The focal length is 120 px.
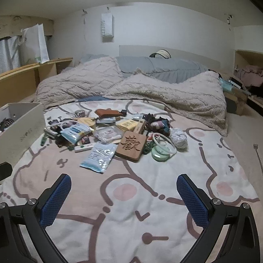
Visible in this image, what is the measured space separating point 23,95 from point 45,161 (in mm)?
1008

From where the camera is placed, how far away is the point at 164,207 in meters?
0.193

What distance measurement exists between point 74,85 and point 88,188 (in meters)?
0.683

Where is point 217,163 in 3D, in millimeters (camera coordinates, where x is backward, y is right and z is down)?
(-279, 237, 82)

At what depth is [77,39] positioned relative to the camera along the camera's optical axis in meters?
1.042

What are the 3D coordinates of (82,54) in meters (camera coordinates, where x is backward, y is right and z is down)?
(-1.152, -0.541, -0.897)

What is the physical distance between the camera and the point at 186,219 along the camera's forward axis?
16.6cm

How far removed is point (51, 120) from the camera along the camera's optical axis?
0.477m

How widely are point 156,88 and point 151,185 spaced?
519 millimetres

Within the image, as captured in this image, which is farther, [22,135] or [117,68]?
[117,68]

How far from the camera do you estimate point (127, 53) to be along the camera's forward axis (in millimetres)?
1135

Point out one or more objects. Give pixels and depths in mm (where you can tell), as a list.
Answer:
- wooden plaque (131, 145): 324 mm
- green round case (160, 154): 309 mm
- thin back scratcher (262, 167)
- flat pale blue packet (99, 156): 302 mm

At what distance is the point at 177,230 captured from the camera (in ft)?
0.489

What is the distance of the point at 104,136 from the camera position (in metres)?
0.356

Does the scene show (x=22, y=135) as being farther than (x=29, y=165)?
Yes

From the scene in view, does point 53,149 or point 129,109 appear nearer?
point 53,149

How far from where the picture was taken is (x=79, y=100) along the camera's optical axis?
0.685 m

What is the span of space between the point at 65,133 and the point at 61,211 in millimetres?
240
